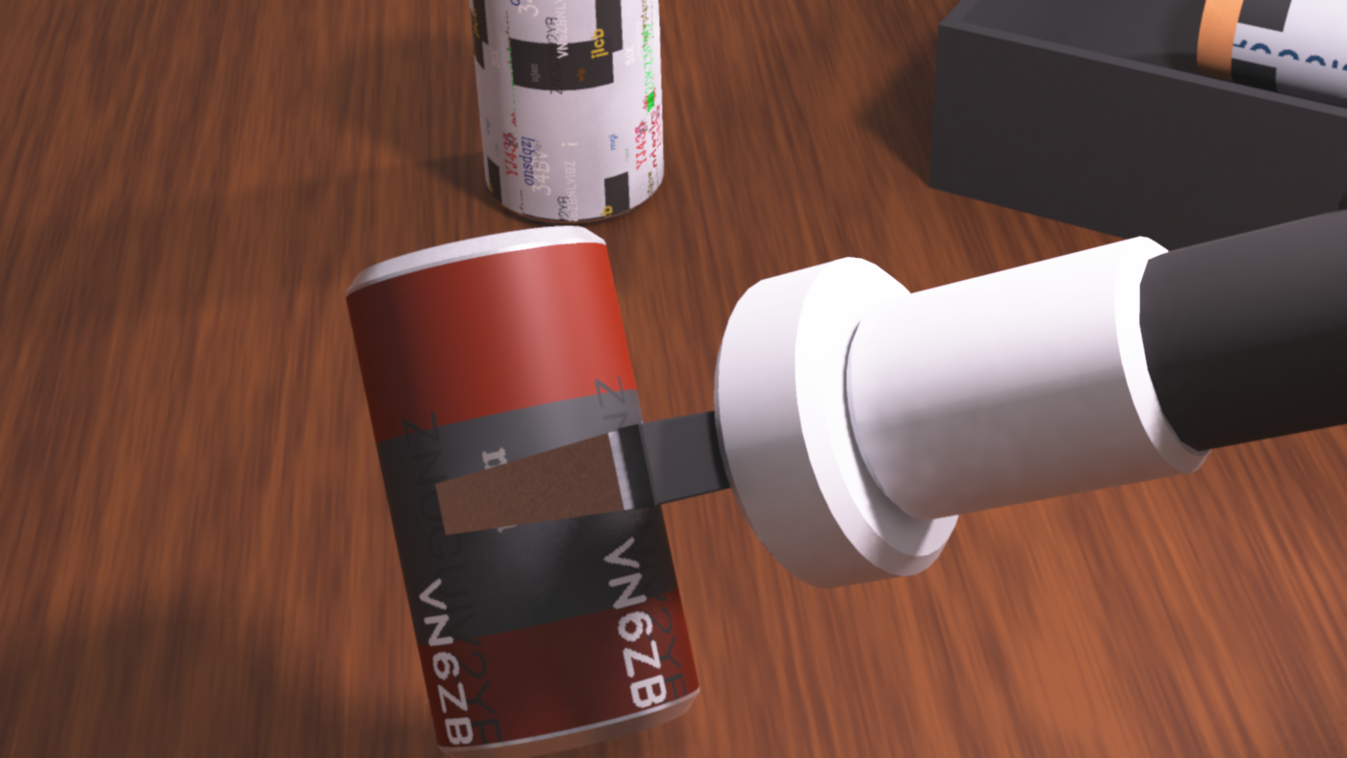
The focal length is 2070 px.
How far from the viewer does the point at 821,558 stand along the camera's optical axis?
44.2cm

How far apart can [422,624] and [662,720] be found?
0.203 feet

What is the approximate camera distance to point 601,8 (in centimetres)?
77.8

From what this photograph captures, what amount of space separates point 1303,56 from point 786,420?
0.516m

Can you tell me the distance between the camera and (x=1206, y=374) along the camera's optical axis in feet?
1.303

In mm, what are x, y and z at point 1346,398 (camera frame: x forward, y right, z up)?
(389, 127, -4)

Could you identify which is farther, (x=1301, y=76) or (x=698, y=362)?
(x=1301, y=76)

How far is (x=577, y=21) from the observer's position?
30.63 inches

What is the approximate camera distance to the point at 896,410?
42.8 cm

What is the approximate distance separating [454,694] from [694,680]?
5.9 cm

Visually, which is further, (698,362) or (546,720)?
(698,362)

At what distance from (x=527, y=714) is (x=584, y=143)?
37.2cm

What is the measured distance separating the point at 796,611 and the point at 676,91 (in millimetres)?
336

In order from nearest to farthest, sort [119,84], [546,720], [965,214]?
[546,720] → [965,214] → [119,84]

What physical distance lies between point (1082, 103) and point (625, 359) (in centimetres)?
35.0

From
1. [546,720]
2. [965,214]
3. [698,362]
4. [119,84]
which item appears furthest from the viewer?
[119,84]

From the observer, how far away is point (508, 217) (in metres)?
0.844

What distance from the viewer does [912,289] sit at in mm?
797

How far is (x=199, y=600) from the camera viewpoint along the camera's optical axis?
66.7 centimetres

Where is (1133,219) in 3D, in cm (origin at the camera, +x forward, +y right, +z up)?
(81.4, 18.1, 6.3)

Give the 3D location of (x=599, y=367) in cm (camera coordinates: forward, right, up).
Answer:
(49.5, -1.8, 0.3)

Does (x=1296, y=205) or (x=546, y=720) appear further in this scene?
(x=1296, y=205)

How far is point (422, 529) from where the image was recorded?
0.490 m
